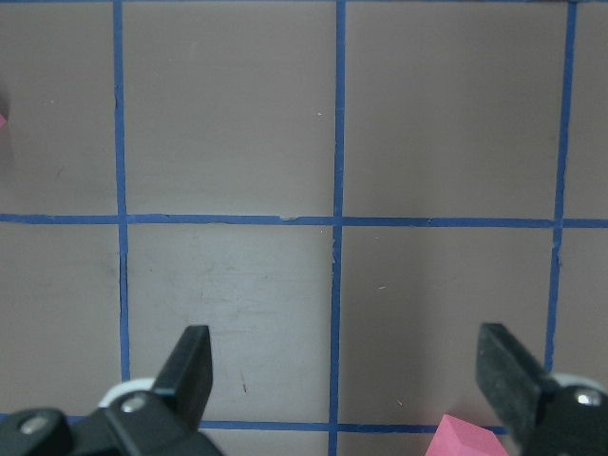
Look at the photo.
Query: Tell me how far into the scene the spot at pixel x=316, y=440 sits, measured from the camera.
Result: 51 cm from the camera.
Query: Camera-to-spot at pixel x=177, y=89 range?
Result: Roughly 48 cm.
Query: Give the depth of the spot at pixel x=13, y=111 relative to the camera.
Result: It's roughly 49 cm from the lens.
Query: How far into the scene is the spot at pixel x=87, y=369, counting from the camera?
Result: I'd say 51 cm.
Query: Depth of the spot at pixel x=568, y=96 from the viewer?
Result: The spot at pixel x=568, y=96 sits about 47 cm away.
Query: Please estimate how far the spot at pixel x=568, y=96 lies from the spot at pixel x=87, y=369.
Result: They're about 61 cm apart.
